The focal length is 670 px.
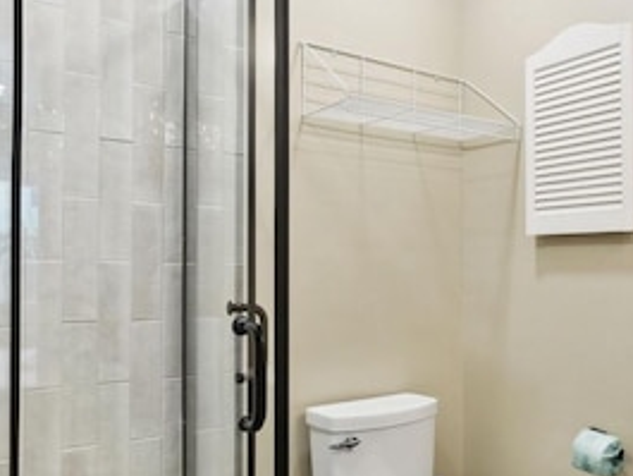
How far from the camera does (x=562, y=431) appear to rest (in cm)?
196

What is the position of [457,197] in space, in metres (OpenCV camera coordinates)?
(0.53, -0.15, 2.41)

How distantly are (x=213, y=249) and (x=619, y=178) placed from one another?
1.11 metres

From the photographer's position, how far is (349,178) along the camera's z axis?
2.20 m

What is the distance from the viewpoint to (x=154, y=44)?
187 cm

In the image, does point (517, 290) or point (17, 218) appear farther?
point (517, 290)

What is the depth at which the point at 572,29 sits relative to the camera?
193cm

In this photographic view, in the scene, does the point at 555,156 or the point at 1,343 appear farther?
the point at 555,156

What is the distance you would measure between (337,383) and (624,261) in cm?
96

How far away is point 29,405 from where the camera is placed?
169cm

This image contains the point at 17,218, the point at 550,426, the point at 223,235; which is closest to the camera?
the point at 17,218

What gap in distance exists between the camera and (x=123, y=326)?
71.1 inches

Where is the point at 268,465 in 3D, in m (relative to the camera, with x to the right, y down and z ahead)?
(-0.11, 0.60, 1.80)

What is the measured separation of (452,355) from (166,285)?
3.48 feet

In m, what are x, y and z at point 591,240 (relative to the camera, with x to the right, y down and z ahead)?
(0.83, 0.01, 1.90)

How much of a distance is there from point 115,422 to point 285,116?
36.1 inches

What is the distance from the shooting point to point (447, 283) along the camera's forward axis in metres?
2.37

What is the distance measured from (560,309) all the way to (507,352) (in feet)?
0.93

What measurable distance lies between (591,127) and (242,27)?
39.1 inches

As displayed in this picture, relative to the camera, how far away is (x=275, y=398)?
1.36 meters

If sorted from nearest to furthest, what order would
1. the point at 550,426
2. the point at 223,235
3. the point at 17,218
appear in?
the point at 17,218 → the point at 223,235 → the point at 550,426

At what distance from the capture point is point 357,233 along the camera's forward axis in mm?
2202
